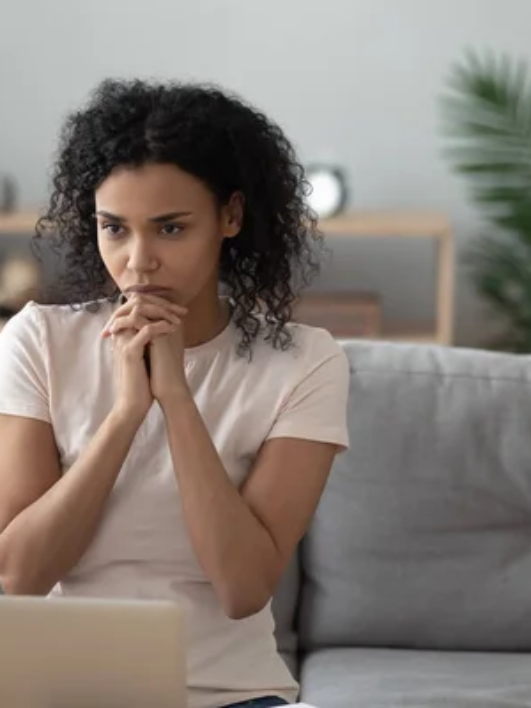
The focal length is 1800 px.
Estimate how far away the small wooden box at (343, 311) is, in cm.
417.6
